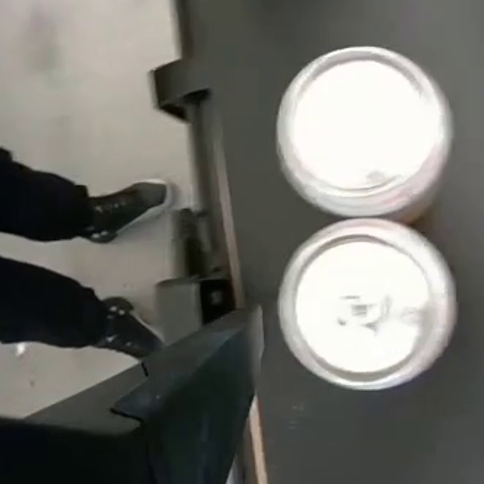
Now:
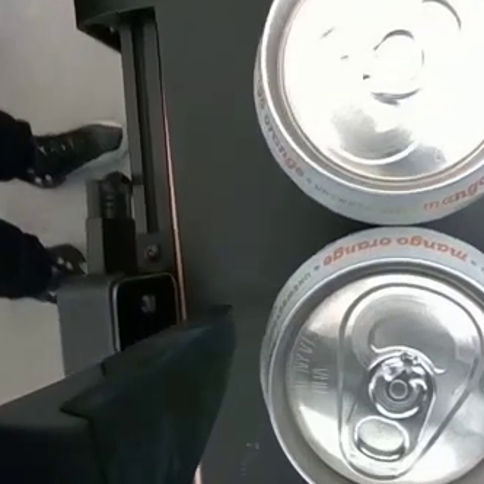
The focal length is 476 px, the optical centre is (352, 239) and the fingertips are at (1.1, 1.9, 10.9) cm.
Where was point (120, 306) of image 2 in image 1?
[202, 296]
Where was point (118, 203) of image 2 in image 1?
[191, 228]
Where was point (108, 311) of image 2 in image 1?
[193, 299]
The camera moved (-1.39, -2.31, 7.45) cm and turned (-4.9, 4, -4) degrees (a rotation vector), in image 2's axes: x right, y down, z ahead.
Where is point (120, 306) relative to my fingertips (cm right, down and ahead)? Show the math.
Match in image 1: (202, 296)
Lens distortion: small
With the camera's turn undone = (202, 296) rotated by (4.9, -4, 4) degrees = (163, 244)
Shift in y = 244 - 306 = -62 px
Pixels from centre = 244 - 239 = 5 px
Depth = (focal length * move down - pixels from centre * move ahead) / shift = (476 * (-2.31) - 5 * 7.45) / (-62) = (-1099.56 - 37.25) / (-62) = -1136.81 / (-62) = 18.3 cm
Right of the camera = (x - centre x) * depth / focal length = (120 - 352) * 18.3 / 476 = -8.9 cm
Down from the camera = (y - centre y) * depth / focal length = (306 - 239) * 18.3 / 476 = 2.6 cm
From the fingertips = (right, down, depth) - fingertips = (-8.9, 2.6, 18.3) - (1.1, 1.9, 10.9) = (-10.0, 0.7, 7.4) cm
Would the fingertips close on that exact spot? no
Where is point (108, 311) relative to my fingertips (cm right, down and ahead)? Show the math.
Match in image 1: (193, 299)
Lens distortion: small
With the camera's turn undone = (193, 299) rotated by (4.9, -4, 4) degrees = (154, 246)
Shift in y = 246 - 311 = -65 px
Pixels from centre = 246 - 239 = 7 px
Depth = (focal length * move down - pixels from centre * move ahead) / shift = (476 * (-2.31) - 7 * 7.45) / (-65) = (-1099.56 - 52.15) / (-65) = -1151.71 / (-65) = 17.7 cm
Right of the camera = (x - centre x) * depth / focal length = (108 - 352) * 17.7 / 476 = -9.1 cm
Down from the camera = (y - centre y) * depth / focal length = (311 - 239) * 17.7 / 476 = 2.7 cm
From the fingertips = (right, down, depth) - fingertips = (-9.1, 2.7, 17.7) - (1.1, 1.9, 10.9) = (-10.2, 0.8, 6.8) cm
Would the fingertips close on that exact spot? no
